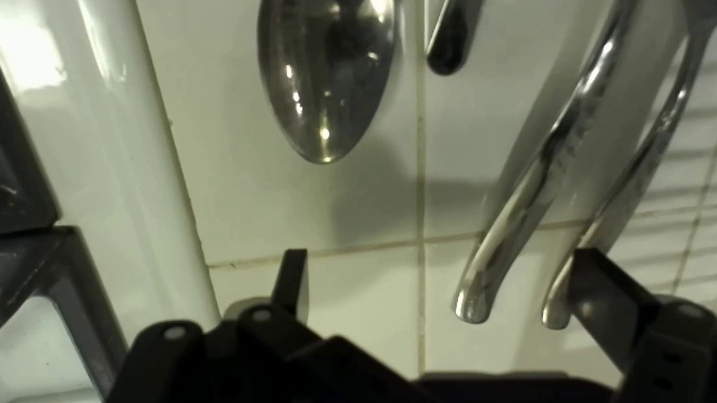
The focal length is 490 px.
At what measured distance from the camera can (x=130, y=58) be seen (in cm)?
14.2

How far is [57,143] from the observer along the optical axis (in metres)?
0.15

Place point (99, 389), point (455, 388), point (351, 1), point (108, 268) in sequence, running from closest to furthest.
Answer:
point (455, 388) → point (351, 1) → point (108, 268) → point (99, 389)

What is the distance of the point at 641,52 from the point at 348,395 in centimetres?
14.2

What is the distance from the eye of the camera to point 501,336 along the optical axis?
0.704 feet

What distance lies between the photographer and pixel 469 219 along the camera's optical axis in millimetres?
181

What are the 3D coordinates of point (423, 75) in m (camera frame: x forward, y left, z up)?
(0.152, -0.020, 0.039)

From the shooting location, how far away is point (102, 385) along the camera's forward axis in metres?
0.20

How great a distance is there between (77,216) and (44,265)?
2.1cm

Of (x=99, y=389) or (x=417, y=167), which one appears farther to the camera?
(x=99, y=389)

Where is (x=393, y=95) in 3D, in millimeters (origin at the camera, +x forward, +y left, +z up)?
(154, -11, 33)

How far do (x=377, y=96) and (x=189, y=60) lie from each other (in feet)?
0.18

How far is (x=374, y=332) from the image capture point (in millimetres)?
205

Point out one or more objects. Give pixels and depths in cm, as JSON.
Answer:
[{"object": "spoon", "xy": [326, 62], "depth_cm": 12.5}, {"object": "stove", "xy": [100, 96], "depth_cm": 14.8}]

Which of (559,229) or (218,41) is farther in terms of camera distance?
(559,229)

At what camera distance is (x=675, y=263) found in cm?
20.4

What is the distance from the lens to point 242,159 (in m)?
0.16

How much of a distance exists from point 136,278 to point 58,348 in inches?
3.60
